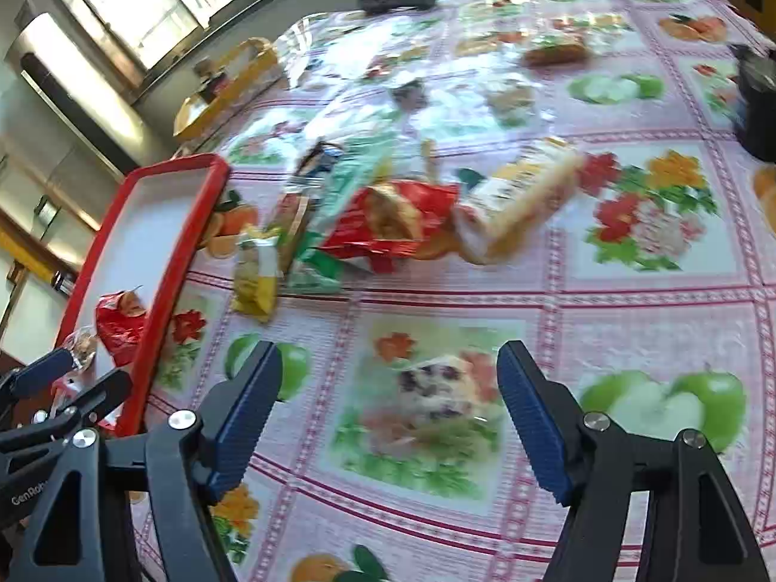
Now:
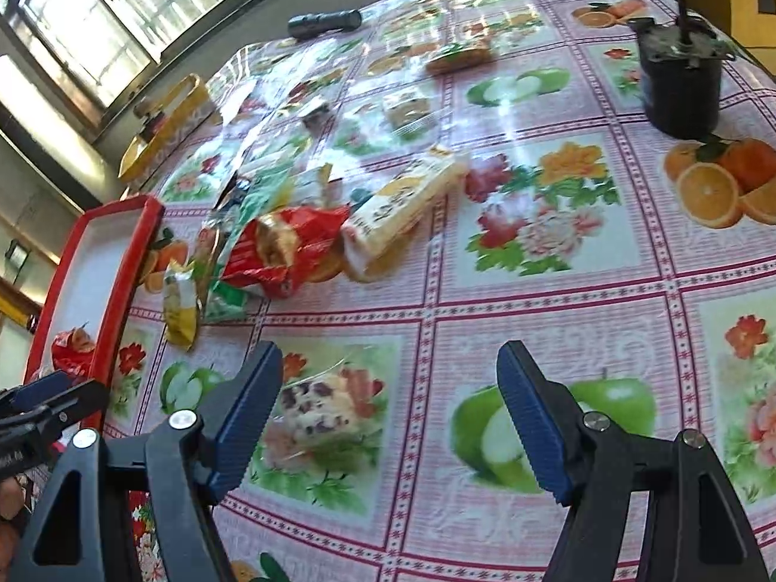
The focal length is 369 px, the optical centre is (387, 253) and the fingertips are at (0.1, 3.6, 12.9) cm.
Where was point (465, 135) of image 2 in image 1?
[570, 128]
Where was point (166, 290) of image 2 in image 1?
[239, 255]
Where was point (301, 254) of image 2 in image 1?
[418, 229]
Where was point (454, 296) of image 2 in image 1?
[575, 285]
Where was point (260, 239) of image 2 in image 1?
[373, 209]
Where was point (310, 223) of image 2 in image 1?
[425, 197]
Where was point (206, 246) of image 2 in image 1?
[291, 212]
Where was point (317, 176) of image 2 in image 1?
[420, 151]
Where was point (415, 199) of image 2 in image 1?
[537, 186]
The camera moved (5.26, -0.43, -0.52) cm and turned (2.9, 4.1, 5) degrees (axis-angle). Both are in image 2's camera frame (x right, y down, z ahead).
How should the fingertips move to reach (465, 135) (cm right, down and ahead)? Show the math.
Match in image 1: (570, 128)
Lens distortion: too large to triangulate
Depth by eye ~ 24.9 cm
Right of the camera ~ 5.5 cm
Down from the camera ~ -8.4 cm
Offset = (right, down, depth) - fingertips = (5.5, -8.4, 24.9) - (0.1, 3.6, 12.9) = (5.4, -12.0, 12.0) cm
If I closed now, would that point be between the fingertips? no
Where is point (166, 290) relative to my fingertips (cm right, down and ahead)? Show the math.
Match in image 1: (239, 255)
Lens distortion: too large to triangulate
Depth by eye ~ 26.8 cm
Right of the camera ~ -18.6 cm
Down from the camera ~ 3.1 cm
Offset = (right, down, depth) - fingertips = (-18.6, 3.1, 26.8) - (0.1, 3.6, 12.9) = (-18.7, -0.5, 13.9) cm
If I closed now, would that point be between the fingertips? no
